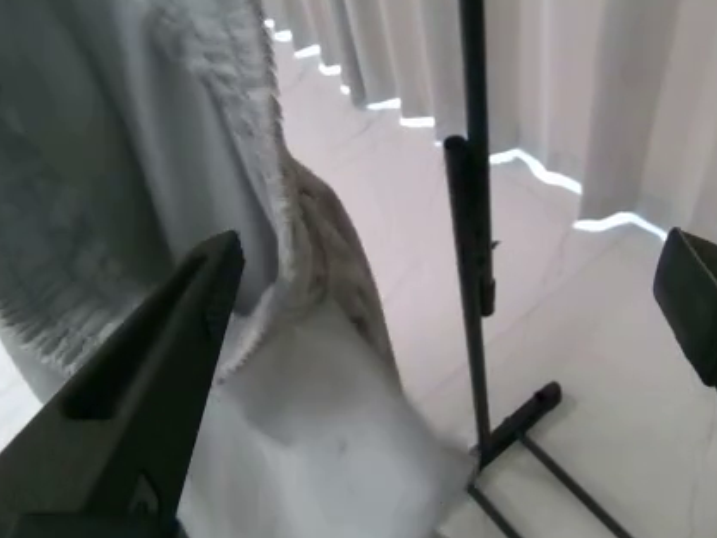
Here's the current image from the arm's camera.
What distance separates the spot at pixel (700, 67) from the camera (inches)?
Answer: 38.7 in.
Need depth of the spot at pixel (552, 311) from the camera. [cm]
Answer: 122.9 cm, roughly.
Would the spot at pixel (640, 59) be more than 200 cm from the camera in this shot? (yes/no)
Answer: No
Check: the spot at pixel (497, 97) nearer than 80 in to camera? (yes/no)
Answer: Yes
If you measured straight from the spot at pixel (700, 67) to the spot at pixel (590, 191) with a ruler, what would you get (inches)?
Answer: Straight line: 15.0 in.
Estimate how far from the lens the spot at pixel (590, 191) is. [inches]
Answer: 51.3 in or so.
